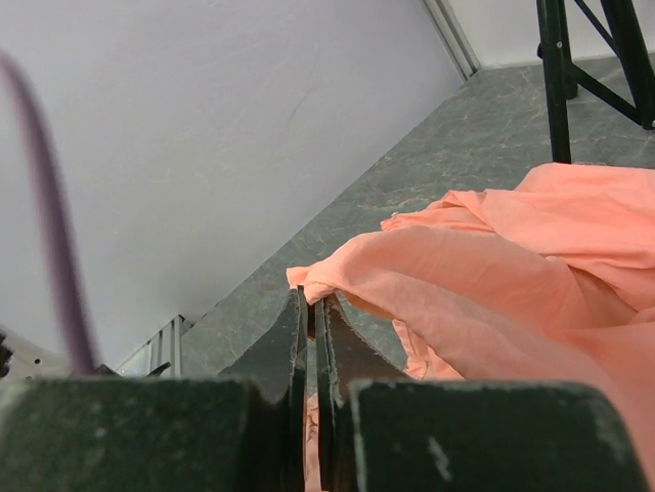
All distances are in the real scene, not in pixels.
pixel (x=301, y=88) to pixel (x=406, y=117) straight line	0.214 meters
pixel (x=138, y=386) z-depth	0.034 meters
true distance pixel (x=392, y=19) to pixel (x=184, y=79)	0.380 meters
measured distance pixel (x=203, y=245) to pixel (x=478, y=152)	0.491 meters
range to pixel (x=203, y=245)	0.799 meters
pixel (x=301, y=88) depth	0.774 meters
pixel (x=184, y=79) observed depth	0.710 meters
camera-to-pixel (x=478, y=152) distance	0.586 meters
